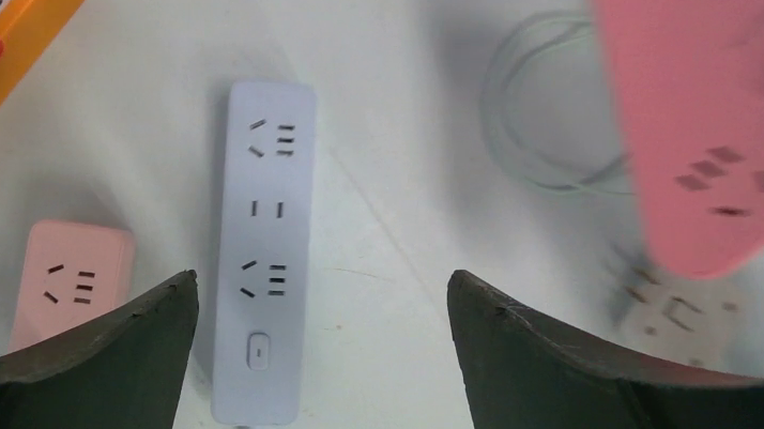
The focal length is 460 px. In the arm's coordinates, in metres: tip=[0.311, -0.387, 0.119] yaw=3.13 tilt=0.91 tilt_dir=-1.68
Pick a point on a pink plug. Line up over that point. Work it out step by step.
Pink plug: pixel (76, 273)
Going straight down, the gripper lands at: (305, 269)
Offset right in the image ~ -0.109 m
Offset up in the image ~ 0.001 m
Image right, in the arm's axes = (cos(yaw), sin(yaw)) = (cos(3.13), sin(3.13)) = (-1.000, 0.012)
Image up, in the arm's axes = (-sin(yaw), cos(yaw)) = (-0.012, -1.000)
Move = offset right * image right + offset up * image up = -0.109 * (-1.000, 0.012) + 0.001 * (-0.012, -1.000) = (0.109, -0.002) m
Target = tip + move = (0.311, -0.387) + (0.109, -0.002) = (0.420, -0.389) m
Distance to move = sqrt(0.109**2 + (-0.002)**2) = 0.109 m
Lined up to begin with (within 0.02 m)? 0.109 >= 0.02, so no
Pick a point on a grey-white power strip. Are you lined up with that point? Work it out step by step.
Grey-white power strip: pixel (262, 269)
Going straight down, the gripper lands at: (305, 269)
Offset right in the image ~ -0.021 m
Offset up in the image ~ 0.001 m
Image right, in the arm's axes = (cos(yaw), sin(yaw)) = (cos(3.13), sin(3.13)) = (-1.000, 0.012)
Image up, in the arm's axes = (-sin(yaw), cos(yaw)) = (-0.012, -1.000)
Move = offset right * image right + offset up * image up = -0.021 * (-1.000, 0.012) + 0.001 * (-0.012, -1.000) = (0.021, -0.001) m
Target = tip + move = (0.311, -0.387) + (0.021, -0.001) = (0.332, -0.388) m
Distance to move = sqrt(0.021**2 + (-0.001)**2) = 0.021 m
Lined up (within 0.02 m)? 0.021 >= 0.02, so no
